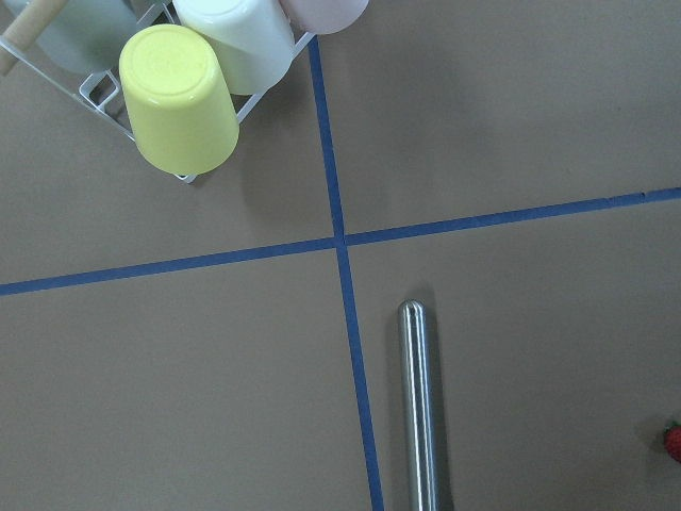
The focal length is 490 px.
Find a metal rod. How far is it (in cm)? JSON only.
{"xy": [412, 313], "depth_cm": 41.4}
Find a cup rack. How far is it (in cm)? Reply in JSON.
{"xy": [88, 96], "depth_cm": 45.5}
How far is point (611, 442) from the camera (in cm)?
41.4
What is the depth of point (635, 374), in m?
0.417
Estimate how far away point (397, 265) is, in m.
0.434
